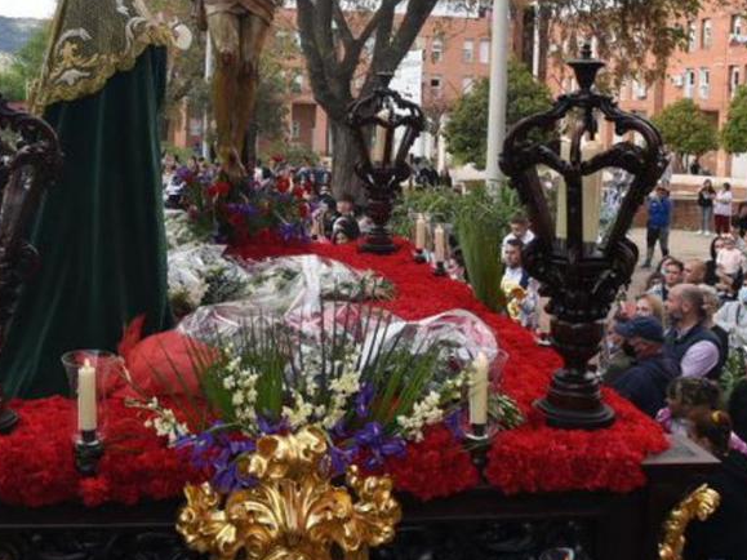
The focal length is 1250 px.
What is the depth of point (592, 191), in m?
4.469
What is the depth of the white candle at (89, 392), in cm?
418.0
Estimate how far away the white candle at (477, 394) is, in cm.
432.8
